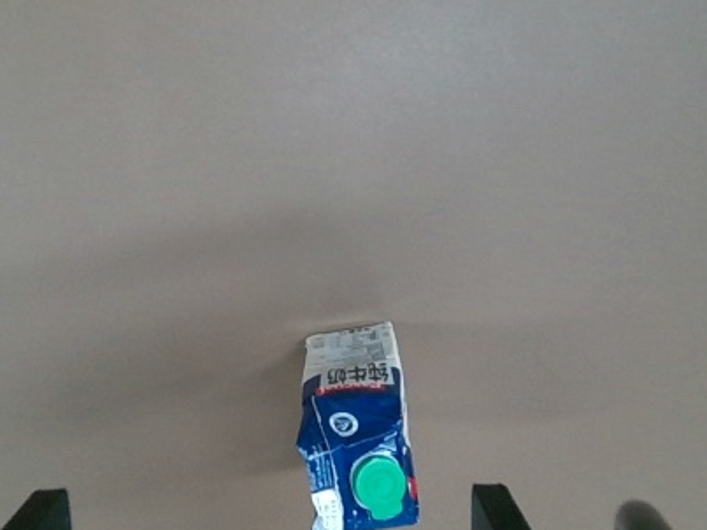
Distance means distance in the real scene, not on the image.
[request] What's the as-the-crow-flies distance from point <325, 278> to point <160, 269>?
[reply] 142 millimeters
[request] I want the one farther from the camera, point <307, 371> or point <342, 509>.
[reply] Point <307, 371>
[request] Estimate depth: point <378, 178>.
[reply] 569 millimeters
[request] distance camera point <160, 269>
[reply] 576 millimeters
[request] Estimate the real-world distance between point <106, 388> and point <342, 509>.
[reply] 288 millimeters
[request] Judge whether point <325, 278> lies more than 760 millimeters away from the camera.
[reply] No
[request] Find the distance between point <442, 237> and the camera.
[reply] 581 millimeters
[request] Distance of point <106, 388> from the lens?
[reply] 595 millimeters
